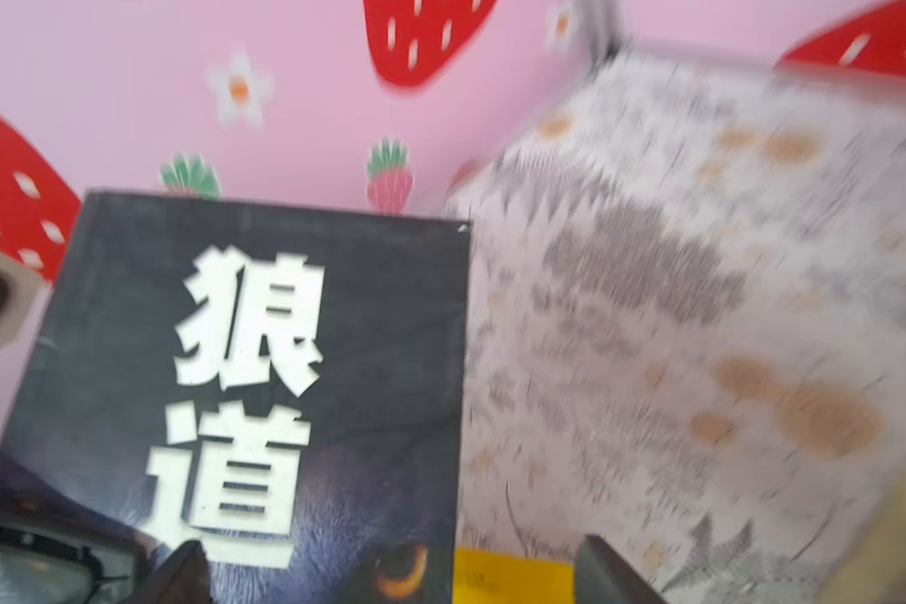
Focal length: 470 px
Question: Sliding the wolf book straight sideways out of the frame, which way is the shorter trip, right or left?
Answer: Left.

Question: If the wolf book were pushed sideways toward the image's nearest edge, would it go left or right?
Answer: Left.

